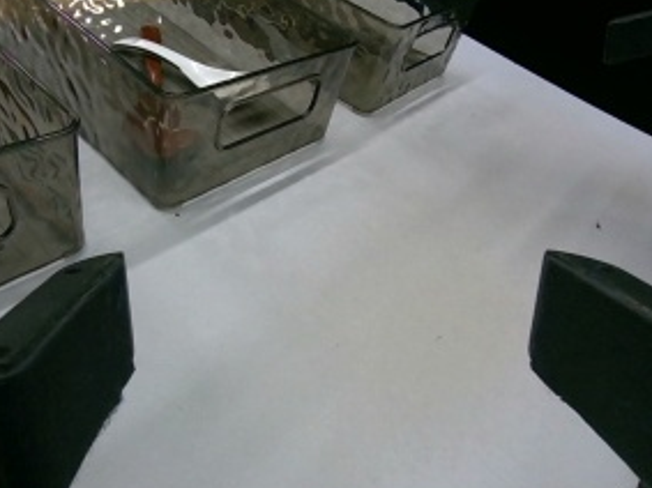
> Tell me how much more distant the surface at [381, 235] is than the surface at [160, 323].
85 mm
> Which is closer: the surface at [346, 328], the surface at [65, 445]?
The surface at [65, 445]
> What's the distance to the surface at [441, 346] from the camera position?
270 mm
